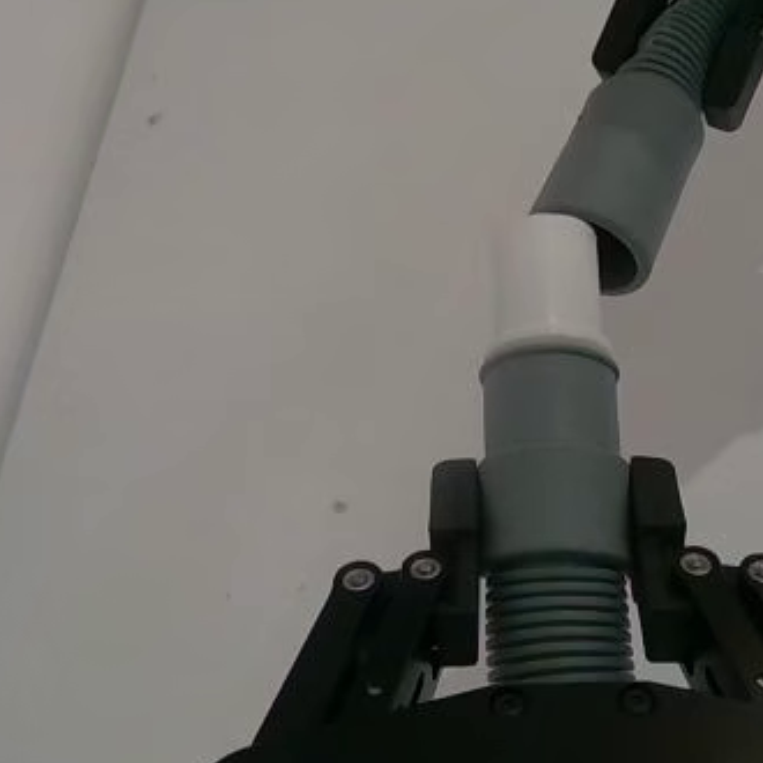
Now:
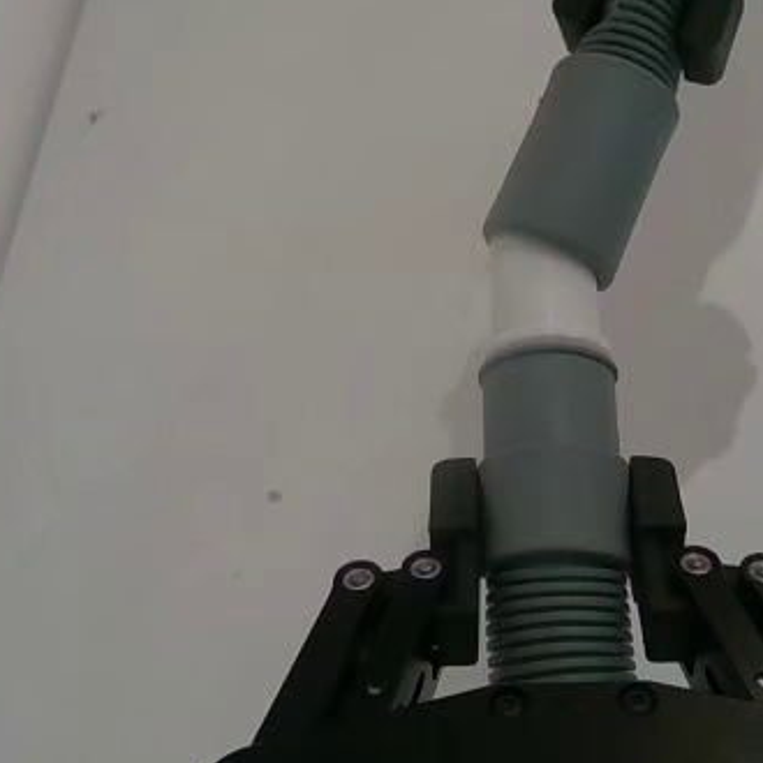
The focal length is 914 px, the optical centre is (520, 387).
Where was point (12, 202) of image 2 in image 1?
[72, 204]
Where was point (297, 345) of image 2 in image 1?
[364, 351]
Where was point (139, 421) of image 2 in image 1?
[205, 426]
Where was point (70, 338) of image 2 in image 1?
[133, 341]
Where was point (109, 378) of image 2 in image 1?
[174, 381]
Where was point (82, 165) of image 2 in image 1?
[142, 167]
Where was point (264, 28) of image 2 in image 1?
[324, 32]
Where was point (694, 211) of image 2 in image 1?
out of view
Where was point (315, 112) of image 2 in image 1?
[378, 116]
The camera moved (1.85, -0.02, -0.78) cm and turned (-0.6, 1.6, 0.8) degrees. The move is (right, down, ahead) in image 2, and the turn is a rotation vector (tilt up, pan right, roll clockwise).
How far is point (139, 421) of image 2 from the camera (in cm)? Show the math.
In image 1: (205, 426)
Lens distortion: small
Corrected for the turn = (205, 426) rotated by (0.6, -1.6, -0.8) degrees = (177, 421)
Shift in x = 177 - 139 = 38 px
Pixels from centre = 177 - 520 = -343 px
Depth = (focal length × move right - pixels from centre × move ahead) / shift = (914 × 1.85 - (-343) × (-0.78)) / 38 = (1690.9 - 267.54) / 38 = 1423.36 / 38 = 37.5 cm
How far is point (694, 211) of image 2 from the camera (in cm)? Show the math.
In image 1: out of view, so can't triangulate
Depth by eye ≈ 37.2 cm
